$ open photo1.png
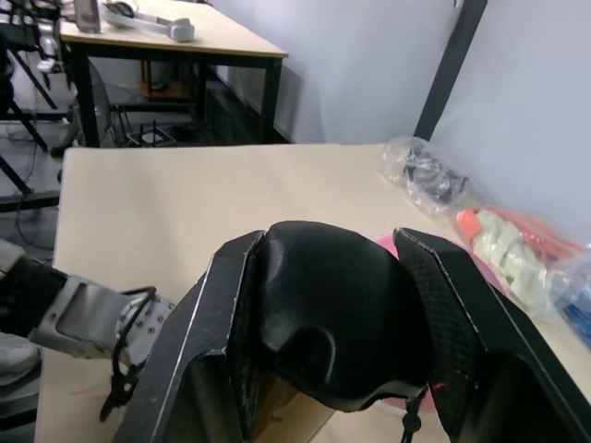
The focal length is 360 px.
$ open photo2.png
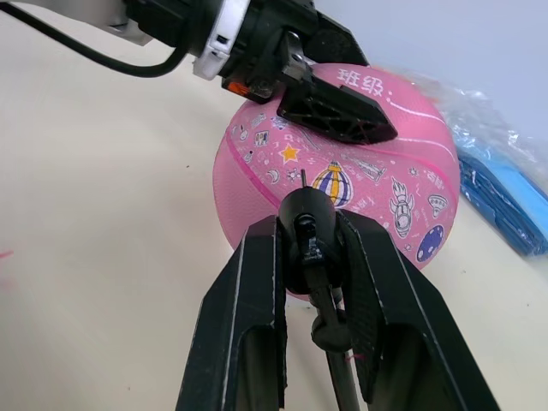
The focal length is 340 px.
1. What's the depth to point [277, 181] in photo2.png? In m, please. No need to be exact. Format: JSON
{"answer_m": 0.18}
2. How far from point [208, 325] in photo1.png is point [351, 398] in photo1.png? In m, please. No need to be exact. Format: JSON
{"answer_m": 0.03}
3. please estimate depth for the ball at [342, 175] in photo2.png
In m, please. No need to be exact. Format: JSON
{"answer_m": 0.17}
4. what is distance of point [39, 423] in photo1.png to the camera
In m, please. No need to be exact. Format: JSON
{"answer_m": 0.31}
